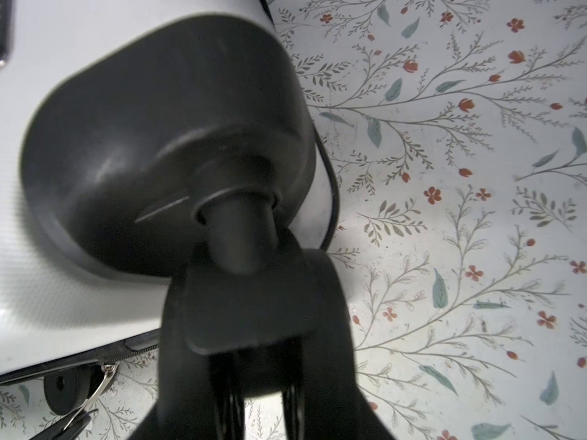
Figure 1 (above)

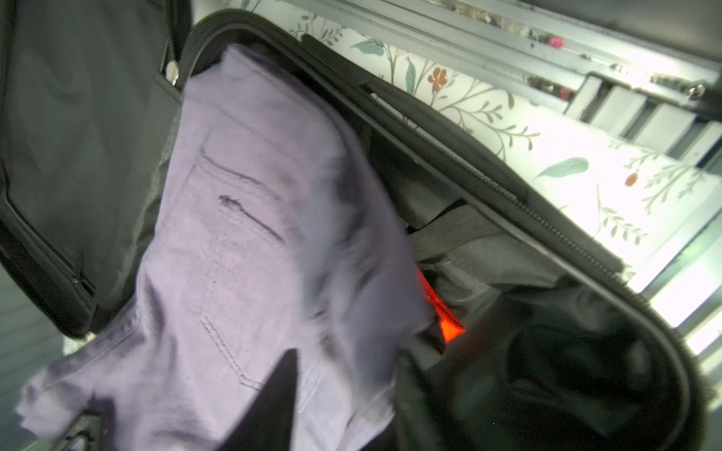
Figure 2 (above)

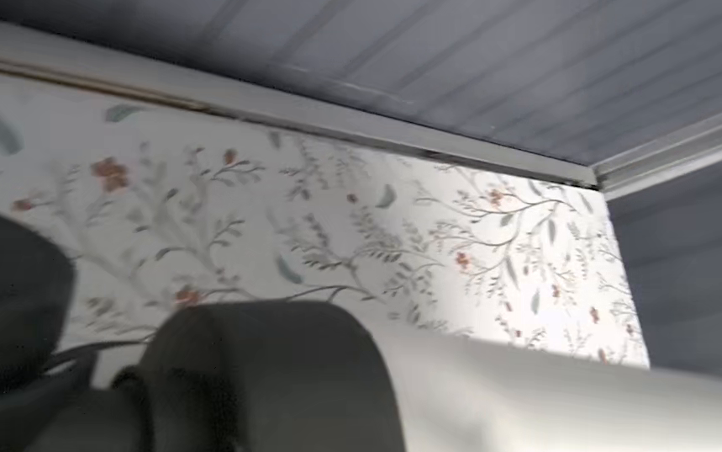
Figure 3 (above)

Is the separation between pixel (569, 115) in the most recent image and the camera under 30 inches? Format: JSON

{"value": true}

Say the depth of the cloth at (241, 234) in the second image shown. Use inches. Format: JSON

{"value_in": 7.0}

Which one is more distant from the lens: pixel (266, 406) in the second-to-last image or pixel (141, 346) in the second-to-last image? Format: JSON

{"value": "pixel (141, 346) in the second-to-last image"}

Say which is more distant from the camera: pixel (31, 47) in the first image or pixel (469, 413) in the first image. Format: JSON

{"value": "pixel (469, 413) in the first image"}

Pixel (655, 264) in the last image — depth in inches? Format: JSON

{"value_in": 29.7}

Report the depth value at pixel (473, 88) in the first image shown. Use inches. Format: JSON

{"value_in": 11.9}

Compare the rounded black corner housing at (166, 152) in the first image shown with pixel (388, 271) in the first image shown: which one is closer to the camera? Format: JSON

{"value": "rounded black corner housing at (166, 152) in the first image shown"}

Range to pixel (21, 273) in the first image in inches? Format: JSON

{"value_in": 2.6}

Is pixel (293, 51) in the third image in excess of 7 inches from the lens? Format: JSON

{"value": true}

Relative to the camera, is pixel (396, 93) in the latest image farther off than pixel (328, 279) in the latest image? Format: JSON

{"value": true}

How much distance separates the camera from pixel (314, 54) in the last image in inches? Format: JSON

{"value_in": 15.8}

